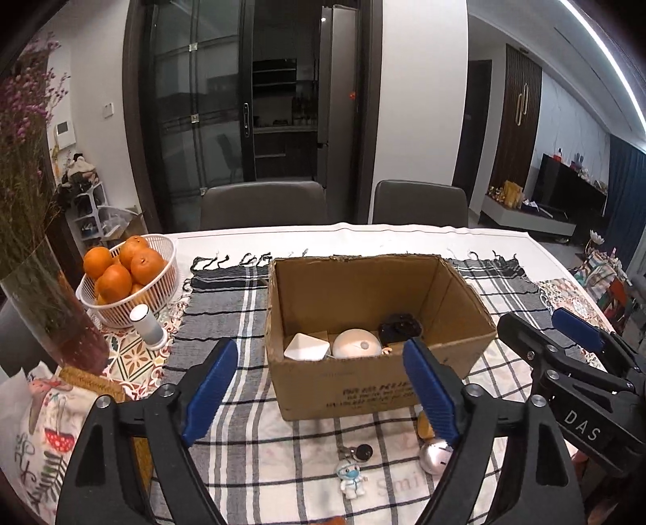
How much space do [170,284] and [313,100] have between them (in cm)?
343.1

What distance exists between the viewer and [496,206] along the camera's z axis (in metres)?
2.124

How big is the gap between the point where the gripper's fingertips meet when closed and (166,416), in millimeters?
88

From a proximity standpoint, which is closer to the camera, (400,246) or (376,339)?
(376,339)

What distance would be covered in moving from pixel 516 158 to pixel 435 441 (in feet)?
10.395

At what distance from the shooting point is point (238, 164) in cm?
140.3

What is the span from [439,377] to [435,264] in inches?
10.64

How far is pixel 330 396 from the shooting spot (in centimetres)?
22.9

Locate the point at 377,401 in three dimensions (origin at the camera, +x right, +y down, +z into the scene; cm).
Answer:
(6.6, 14.5, 25.3)

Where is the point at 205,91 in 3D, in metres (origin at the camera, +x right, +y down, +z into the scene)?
(-0.678, -1.088, 1.055)

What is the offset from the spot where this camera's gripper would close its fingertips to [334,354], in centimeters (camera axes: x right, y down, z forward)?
(2.0, 7.7, 20.5)

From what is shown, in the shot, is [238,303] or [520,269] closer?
[238,303]

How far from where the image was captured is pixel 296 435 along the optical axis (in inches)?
10.34

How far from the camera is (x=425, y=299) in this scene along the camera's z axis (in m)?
0.359

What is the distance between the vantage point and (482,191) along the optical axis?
2382 millimetres

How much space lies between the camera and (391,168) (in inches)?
54.64

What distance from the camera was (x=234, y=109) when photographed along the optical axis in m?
1.164

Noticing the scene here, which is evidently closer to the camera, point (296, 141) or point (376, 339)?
point (376, 339)

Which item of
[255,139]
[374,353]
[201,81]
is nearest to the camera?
[374,353]

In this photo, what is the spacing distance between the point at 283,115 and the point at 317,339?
11.597 feet

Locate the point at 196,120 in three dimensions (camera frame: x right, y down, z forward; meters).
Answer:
(-0.754, -0.943, 1.167)

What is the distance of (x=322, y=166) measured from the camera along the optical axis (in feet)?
5.238

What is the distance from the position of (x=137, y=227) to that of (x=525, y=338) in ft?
6.144

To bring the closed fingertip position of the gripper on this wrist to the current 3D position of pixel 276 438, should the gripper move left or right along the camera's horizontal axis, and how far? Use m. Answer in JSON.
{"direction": "left", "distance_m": 0.054}

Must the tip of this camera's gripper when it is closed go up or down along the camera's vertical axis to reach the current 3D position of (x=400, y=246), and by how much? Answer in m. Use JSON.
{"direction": "up", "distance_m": 0.106}

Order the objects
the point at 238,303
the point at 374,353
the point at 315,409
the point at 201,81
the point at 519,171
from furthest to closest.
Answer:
the point at 519,171, the point at 201,81, the point at 238,303, the point at 374,353, the point at 315,409

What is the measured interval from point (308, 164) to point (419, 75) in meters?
2.267
